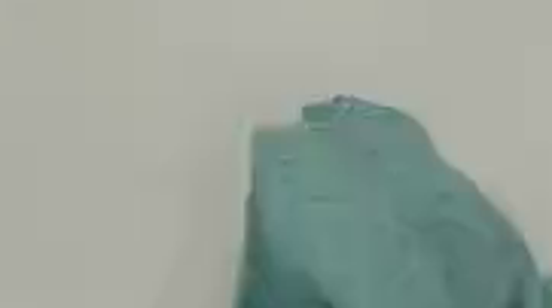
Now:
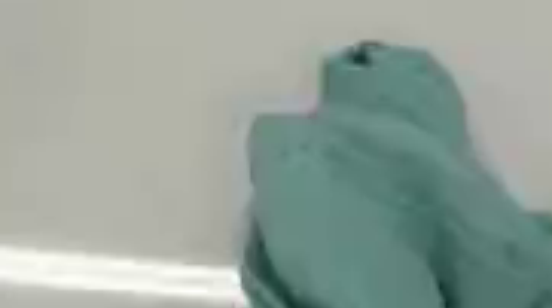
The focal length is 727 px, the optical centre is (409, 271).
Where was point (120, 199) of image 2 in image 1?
[171, 293]
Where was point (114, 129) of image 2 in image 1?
[167, 236]
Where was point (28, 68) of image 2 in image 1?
[98, 186]
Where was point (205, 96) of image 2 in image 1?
[242, 209]
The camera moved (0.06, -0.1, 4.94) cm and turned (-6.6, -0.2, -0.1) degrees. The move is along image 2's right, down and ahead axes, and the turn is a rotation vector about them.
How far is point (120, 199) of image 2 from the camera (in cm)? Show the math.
In image 1: (171, 293)
Lens distortion: small
With the camera's turn undone = (171, 293) rotated by (6.6, 0.2, 0.1) degrees = (173, 209)
Disparity in x = 173 - 120 = 53 px
Pixels from centre = 173 - 409 = -236 px
Depth = (focal length * move right - pixels from centre * move ahead) / disparity = (727 * 0.06 - (-236) * 4.94) / 53 = (43.62 - (-1165.84)) / 53 = 1209.46 / 53 = 22.8 cm
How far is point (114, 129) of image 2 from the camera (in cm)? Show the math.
In image 1: (167, 236)
Lens distortion: small
With the camera's turn undone = (167, 236) rotated by (6.6, 0.2, 0.1) degrees = (167, 151)
Disparity in x = 167 - 114 = 53 px
Pixels from centre = 167 - 409 = -242 px
Depth = (focal length * move right - pixels from centre * move ahead) / disparity = (727 * 0.06 - (-242) * 4.94) / 53 = (43.62 - (-1195.48)) / 53 = 1239.1 / 53 = 23.4 cm
